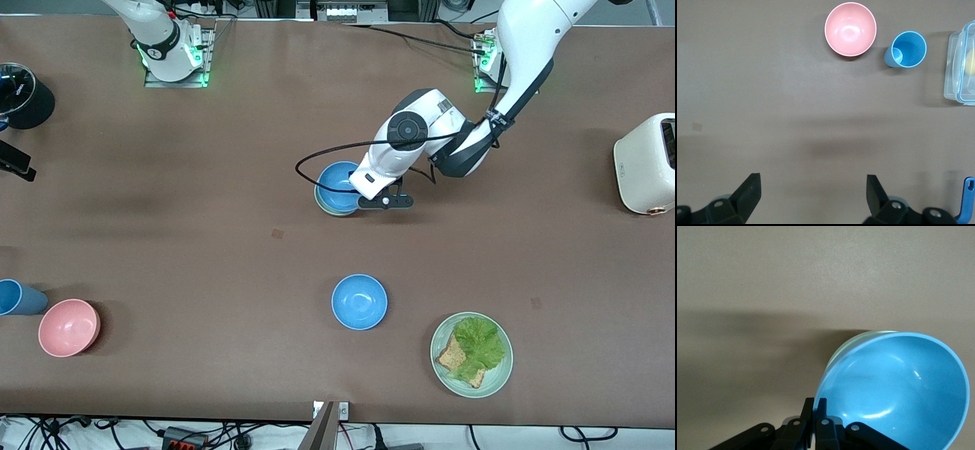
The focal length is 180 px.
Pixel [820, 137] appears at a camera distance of 21.9 inches.
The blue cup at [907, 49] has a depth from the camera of 19.2 inches.
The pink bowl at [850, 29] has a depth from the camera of 19.8 inches.
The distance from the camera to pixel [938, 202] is 22.8 inches.
